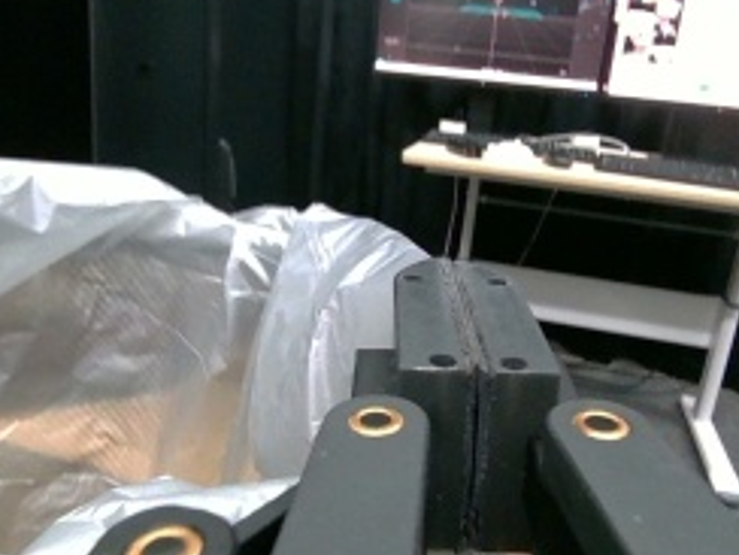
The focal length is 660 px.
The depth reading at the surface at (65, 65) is 4.5 feet.
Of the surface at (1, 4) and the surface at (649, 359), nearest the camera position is the surface at (1, 4).
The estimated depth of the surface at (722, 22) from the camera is 5.0 feet.
